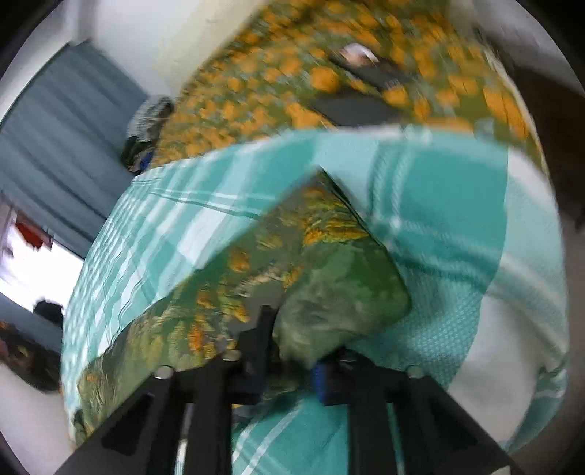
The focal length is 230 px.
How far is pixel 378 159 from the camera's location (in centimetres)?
15.8

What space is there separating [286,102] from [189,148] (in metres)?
0.400

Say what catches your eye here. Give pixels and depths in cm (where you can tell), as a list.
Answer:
- sleeve (322, 288)
- flowered quilt (292, 73): 34.0 cm

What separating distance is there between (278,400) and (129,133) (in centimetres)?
257.6

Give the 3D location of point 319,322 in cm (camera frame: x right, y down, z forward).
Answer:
(1.2, 2.9, 9.0)

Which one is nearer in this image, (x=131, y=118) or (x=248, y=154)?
(x=248, y=154)

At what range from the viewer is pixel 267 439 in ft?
0.347

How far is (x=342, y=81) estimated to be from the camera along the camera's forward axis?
0.903 ft

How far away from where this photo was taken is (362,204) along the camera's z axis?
15.7cm

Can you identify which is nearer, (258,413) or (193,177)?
(258,413)

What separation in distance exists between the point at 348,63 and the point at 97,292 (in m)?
0.931

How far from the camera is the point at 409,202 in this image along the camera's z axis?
0.433ft

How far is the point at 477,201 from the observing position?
0.320 feet

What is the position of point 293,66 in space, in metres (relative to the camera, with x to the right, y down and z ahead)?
(0.009, -0.377, 0.344)

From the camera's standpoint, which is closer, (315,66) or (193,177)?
(315,66)

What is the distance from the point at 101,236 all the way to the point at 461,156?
1550 millimetres

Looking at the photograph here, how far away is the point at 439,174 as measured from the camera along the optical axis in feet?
0.394

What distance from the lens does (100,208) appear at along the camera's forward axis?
1.575m
